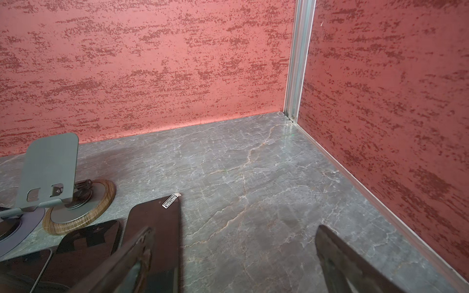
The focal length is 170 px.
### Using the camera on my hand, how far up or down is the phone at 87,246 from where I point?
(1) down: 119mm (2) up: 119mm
(1)

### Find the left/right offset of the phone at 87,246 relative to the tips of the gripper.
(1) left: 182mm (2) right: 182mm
(1)

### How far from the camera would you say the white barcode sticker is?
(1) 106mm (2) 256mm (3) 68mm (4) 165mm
(2)

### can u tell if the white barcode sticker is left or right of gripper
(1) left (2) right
(1)

